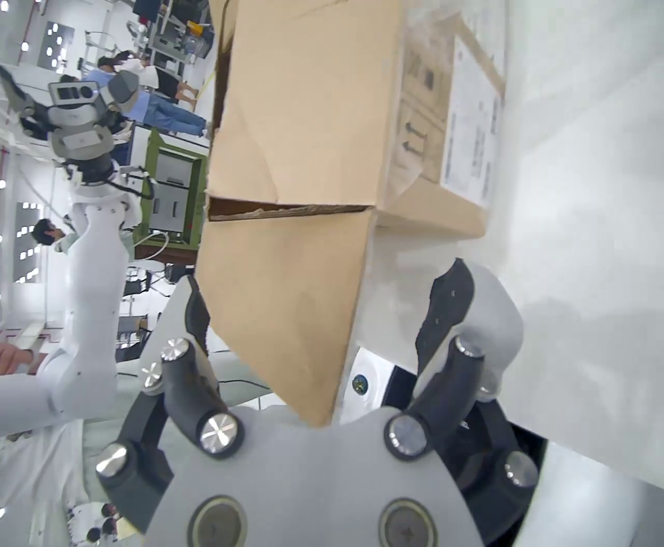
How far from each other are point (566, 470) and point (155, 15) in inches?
216.53

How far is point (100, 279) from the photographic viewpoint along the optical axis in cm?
39.2

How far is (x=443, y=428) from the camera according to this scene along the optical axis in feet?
0.198

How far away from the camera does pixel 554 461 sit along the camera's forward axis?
21.8 cm

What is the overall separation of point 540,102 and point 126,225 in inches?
22.62

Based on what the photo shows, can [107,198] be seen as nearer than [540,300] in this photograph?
No

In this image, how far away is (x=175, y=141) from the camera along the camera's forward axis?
5.712 ft

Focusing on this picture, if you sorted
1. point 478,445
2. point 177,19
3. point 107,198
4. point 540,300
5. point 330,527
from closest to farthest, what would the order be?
point 330,527
point 478,445
point 540,300
point 107,198
point 177,19

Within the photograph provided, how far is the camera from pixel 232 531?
4.4cm

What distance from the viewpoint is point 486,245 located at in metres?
0.227

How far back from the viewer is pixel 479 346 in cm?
7.5

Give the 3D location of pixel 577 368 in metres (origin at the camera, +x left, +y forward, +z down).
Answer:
(-0.196, 0.173, 0.080)

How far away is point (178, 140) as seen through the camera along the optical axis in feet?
5.822

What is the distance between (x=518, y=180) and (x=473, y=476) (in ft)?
0.771

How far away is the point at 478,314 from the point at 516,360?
19.2 cm

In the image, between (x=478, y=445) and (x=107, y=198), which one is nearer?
(x=478, y=445)

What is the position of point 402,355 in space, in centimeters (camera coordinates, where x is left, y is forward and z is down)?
(-9.5, 29.6, 11.0)

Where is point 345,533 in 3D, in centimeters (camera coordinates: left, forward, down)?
(-0.4, 4.4, 5.2)

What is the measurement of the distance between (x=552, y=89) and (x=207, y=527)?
1.057 ft

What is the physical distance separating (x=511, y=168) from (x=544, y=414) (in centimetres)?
21.3

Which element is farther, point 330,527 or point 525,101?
point 525,101

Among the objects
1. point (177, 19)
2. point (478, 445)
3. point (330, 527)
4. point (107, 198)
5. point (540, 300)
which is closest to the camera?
point (330, 527)

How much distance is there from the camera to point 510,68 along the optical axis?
0.677ft
